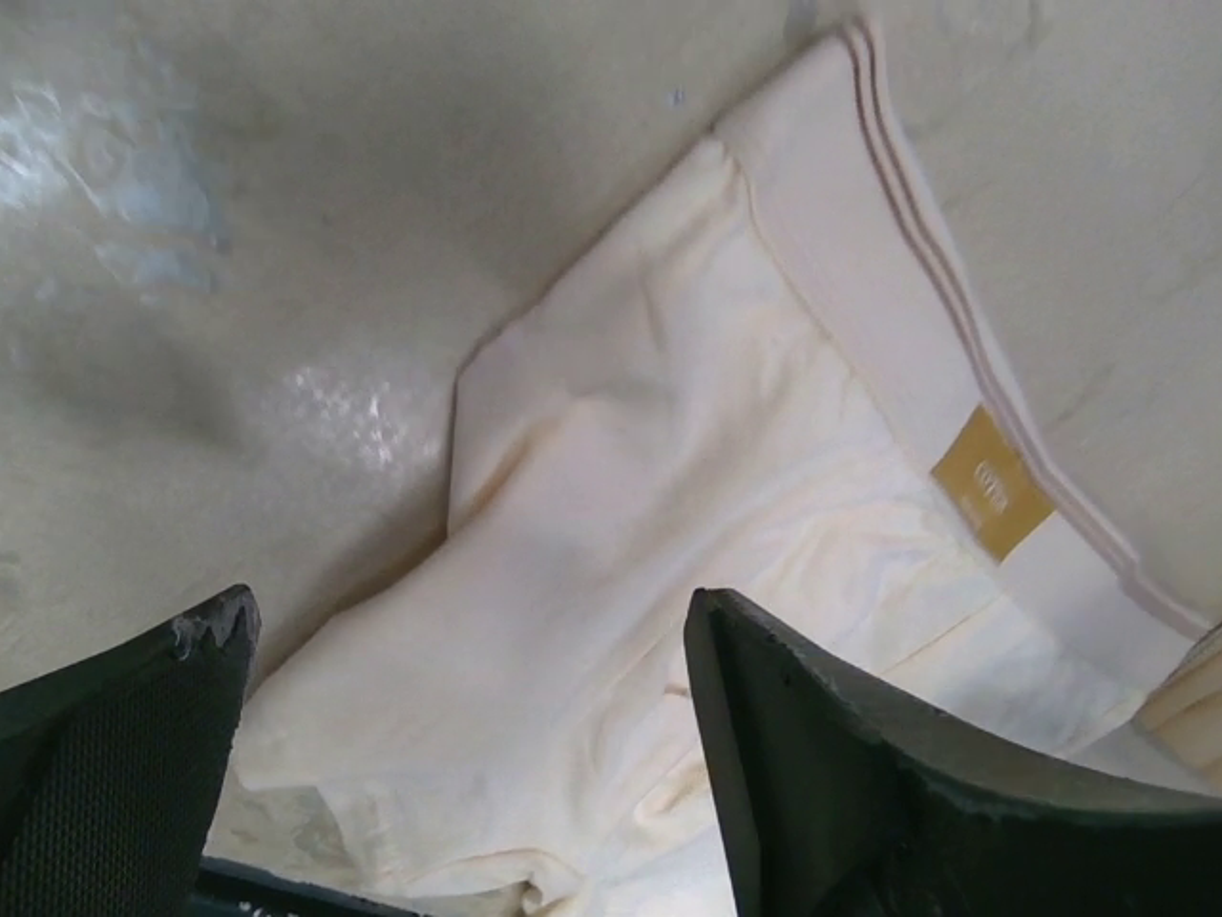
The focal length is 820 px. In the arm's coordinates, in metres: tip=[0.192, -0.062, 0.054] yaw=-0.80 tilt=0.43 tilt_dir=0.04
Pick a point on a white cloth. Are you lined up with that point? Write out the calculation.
White cloth: at (678, 457)
Where the gripper would land: (435, 475)
Offset right in the image ≈ 0.062 m
Offset up in the image ≈ -0.004 m
Image right, in the arm's axes = (cos(yaw), sin(yaw)) = (cos(-0.80), sin(-0.80)) = (0.697, -0.717)
Image up, in the arm's axes = (-sin(yaw), cos(yaw)) = (0.717, 0.697)
Move = offset right · image right + offset up · image up = 0.062 · (0.697, -0.717) + (-0.004) · (0.717, 0.697) = (0.040, -0.047) m
Target = tip + move = (0.192, -0.062) + (0.040, -0.047) = (0.232, -0.109) m
Length of the move = √(0.040² + (-0.047)²) = 0.062 m
Lined up (within 0.02 m)? 0.062 ≥ 0.02, so no
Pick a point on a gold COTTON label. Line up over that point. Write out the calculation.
Gold COTTON label: at (982, 476)
Where the gripper would land: (435, 475)
Offset right in the image ≈ 0.162 m
Offset up in the image ≈ -0.026 m
Image right, in the arm's axes = (cos(yaw), sin(yaw)) = (cos(-0.80), sin(-0.80)) = (0.697, -0.717)
Image up, in the arm's axes = (-sin(yaw), cos(yaw)) = (0.717, 0.697)
Move = offset right · image right + offset up · image up = 0.162 · (0.697, -0.717) + (-0.026) · (0.717, 0.697) = (0.094, -0.134) m
Target = tip + move = (0.192, -0.062) + (0.094, -0.134) = (0.286, -0.196) m
Length of the move = √(0.094² + (-0.134)²) = 0.164 m
Already lined up (within 0.02 m)? 0.164 ≥ 0.02, so no
